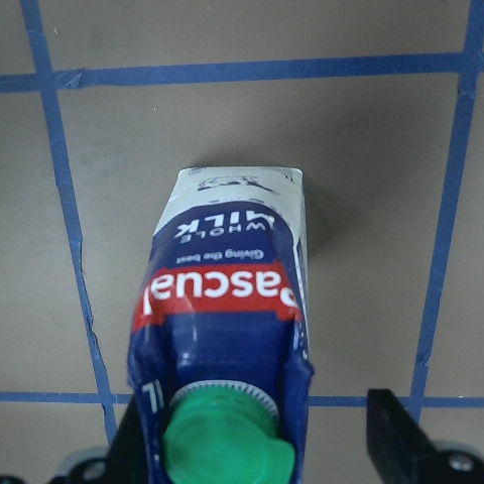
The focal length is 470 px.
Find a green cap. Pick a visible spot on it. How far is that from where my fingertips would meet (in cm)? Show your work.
Where the fingertips would meet: pixel (260, 410), depth ≈ 16.0 cm
Green cap: pixel (220, 441), depth ≈ 12.0 cm
Forward = object depth − fingertip depth = 12.0 − 16.0 = -4.0 cm
Right of the fingertips ≈ -1.3 cm
Down from the fingertips ≈ -0.7 cm
Total distance = √(forward² + right² + down²) = √((-4.0)² + (-1.3)² + (-0.7)²) = 4.3 cm
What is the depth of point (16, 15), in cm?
25.7
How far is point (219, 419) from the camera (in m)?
0.119
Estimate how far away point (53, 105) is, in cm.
27.7
